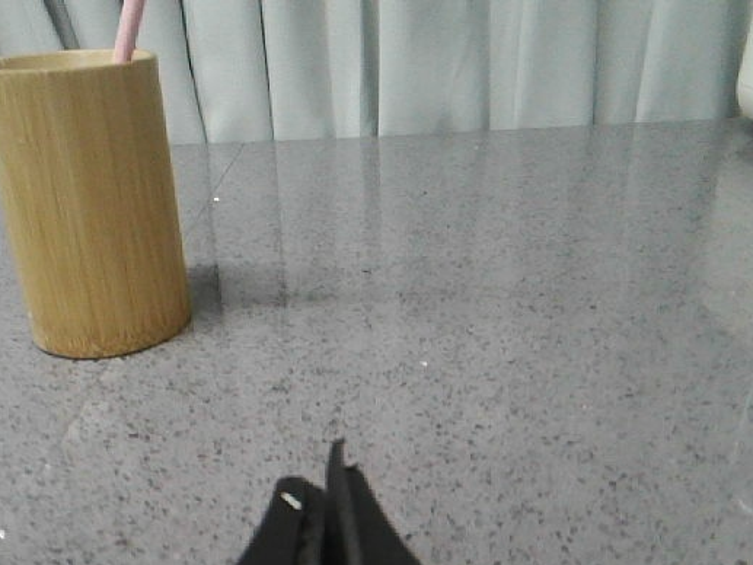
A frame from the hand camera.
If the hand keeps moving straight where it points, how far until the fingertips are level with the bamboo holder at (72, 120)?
Close to 20.8 centimeters.
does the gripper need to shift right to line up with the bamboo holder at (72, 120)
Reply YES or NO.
NO
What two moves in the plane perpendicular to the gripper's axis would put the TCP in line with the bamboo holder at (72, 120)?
It's 10.1 centimeters left and 4.9 centimeters up in the gripper's frame.
